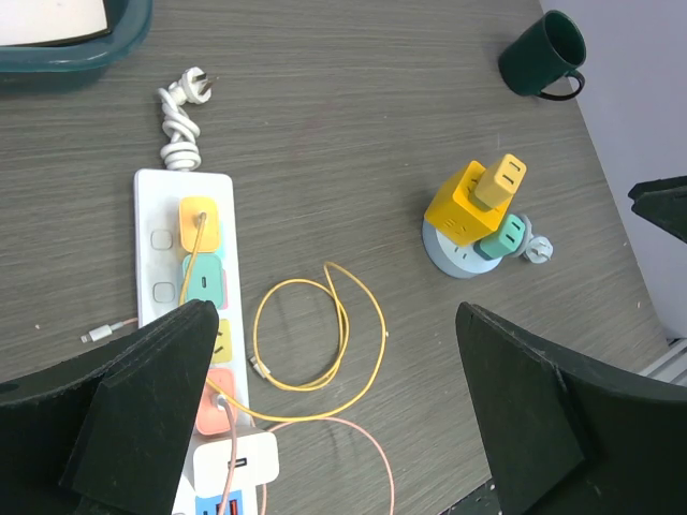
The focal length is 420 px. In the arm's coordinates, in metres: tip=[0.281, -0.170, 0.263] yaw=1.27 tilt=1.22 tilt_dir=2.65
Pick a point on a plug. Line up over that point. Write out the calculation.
Plug: pixel (242, 461)
Where the gripper would land: (218, 354)
Error right in the image ≈ 0.011 m
Error up in the image ≈ -0.072 m
Image right, in the arm's axes = (cos(yaw), sin(yaw)) = (cos(1.27), sin(1.27)) = (0.296, 0.955)
Image up, in the arm's axes = (-sin(yaw), cos(yaw)) = (-0.955, 0.296)
Move = error right × image right + error up × image up = 0.011 × (0.296, 0.955) + (-0.072) × (-0.955, 0.296) = (0.072, -0.011) m
New position = tip + move = (0.281, -0.170) + (0.072, -0.011) = (0.353, -0.181) m
Length of the move = √(0.072² + (-0.011)²) = 0.073 m
Lined up already (within 0.02 m)? 0.073 ≥ 0.02, so no
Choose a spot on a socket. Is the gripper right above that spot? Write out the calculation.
Socket: pixel (161, 231)
Where the gripper would land: (218, 354)
Error right in the image ≈ -0.052 m
Error up in the image ≈ 0.093 m
Image right, in the arm's axes = (cos(yaw), sin(yaw)) = (cos(1.27), sin(1.27)) = (0.296, 0.955)
Image up, in the arm's axes = (-sin(yaw), cos(yaw)) = (-0.955, 0.296)
Move = error right × image right + error up × image up = -0.052 × (0.296, 0.955) + 0.093 × (-0.955, 0.296) = (-0.104, -0.022) m
New position = tip + move = (0.281, -0.170) + (-0.104, -0.022) = (0.177, -0.192) m
Length of the move = √((-0.104)² + (-0.022)²) = 0.106 m
Lined up (within 0.02 m)? 0.106 ≥ 0.02, so no
